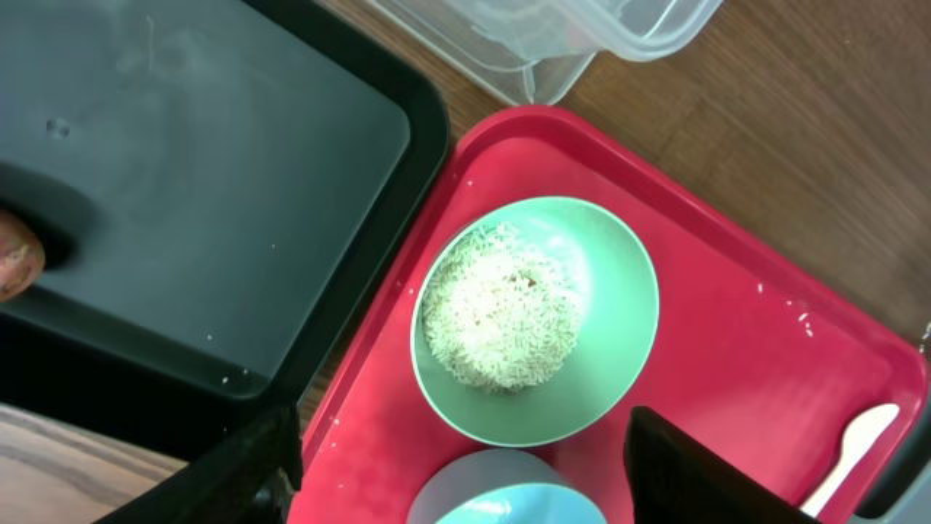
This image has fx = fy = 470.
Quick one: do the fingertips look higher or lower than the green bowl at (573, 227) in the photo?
lower
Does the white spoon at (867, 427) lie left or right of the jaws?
right
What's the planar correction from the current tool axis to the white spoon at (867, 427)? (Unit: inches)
11.7 inches right and 7.4 inches down
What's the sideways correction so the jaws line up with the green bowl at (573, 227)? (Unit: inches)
2.1 inches right
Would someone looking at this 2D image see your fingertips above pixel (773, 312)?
no
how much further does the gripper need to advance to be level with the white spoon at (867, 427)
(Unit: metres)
0.186 metres
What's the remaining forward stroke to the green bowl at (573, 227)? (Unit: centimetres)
14.4 centimetres
